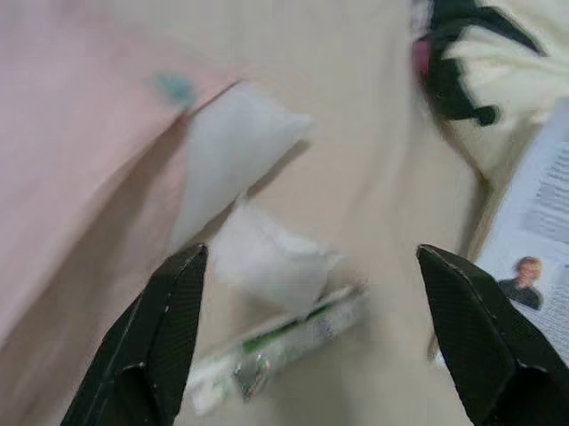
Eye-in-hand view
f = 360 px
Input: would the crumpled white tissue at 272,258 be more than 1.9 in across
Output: Yes.
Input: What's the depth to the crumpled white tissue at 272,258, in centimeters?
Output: About 28.9 cm.
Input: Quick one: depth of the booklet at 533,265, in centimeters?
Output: That's 25.0 cm.
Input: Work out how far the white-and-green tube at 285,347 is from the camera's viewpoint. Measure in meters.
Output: Roughly 0.259 m.
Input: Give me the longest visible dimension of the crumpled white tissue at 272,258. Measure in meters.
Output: close to 0.097 m
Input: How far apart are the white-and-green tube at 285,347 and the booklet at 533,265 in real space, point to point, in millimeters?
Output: Around 183 mm.
